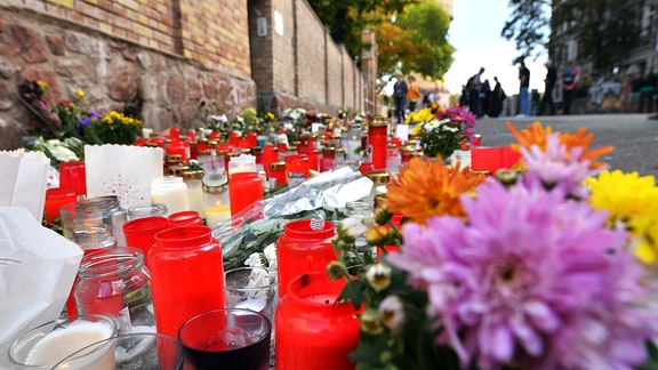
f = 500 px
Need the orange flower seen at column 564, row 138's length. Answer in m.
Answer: about 0.070 metres
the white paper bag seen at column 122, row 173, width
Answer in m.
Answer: about 0.105 metres
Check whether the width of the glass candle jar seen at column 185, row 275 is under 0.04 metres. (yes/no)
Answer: no
